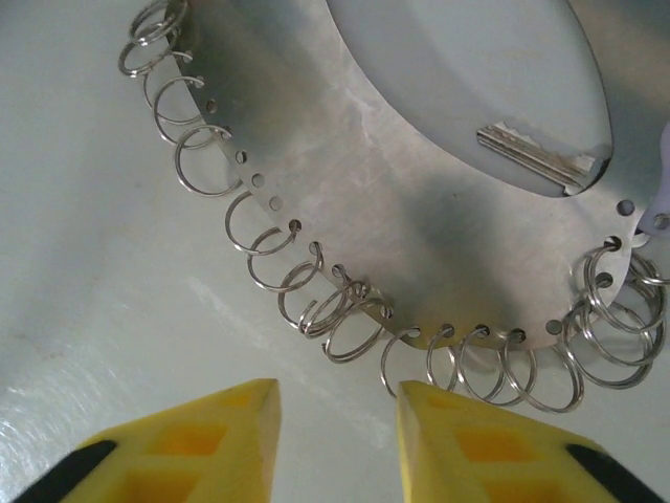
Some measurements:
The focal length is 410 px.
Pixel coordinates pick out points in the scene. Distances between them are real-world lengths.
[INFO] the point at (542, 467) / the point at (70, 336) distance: 17 cm.
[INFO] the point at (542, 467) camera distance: 6 cm.
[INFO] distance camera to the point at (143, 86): 14 cm.
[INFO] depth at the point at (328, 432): 13 cm.
